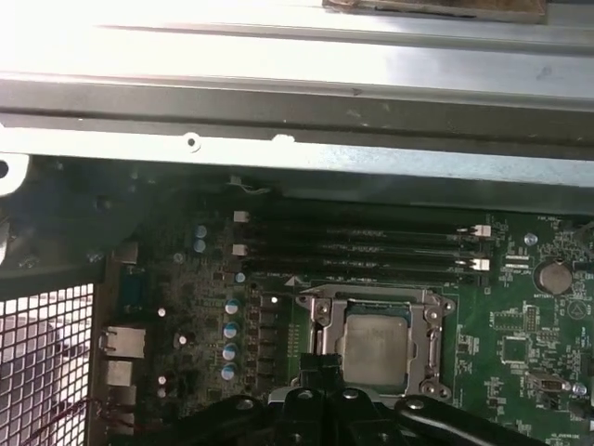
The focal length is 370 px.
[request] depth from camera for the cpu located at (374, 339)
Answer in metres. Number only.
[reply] 0.229
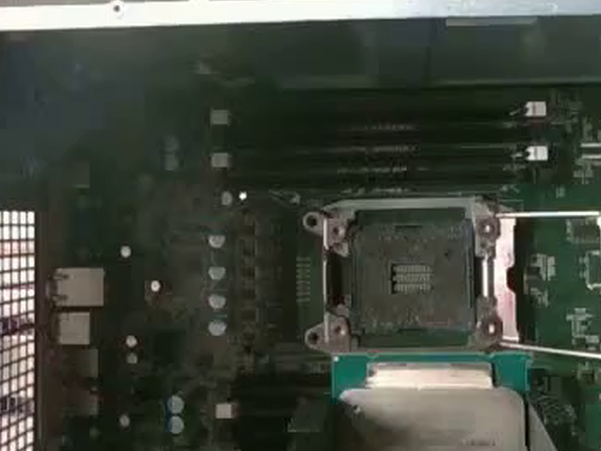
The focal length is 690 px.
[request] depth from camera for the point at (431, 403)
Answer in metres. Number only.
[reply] 0.153
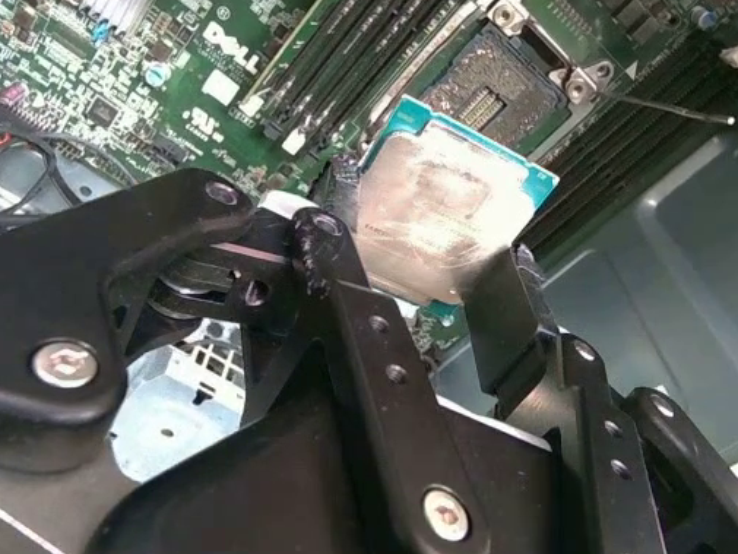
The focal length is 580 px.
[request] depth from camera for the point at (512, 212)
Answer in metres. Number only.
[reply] 0.142
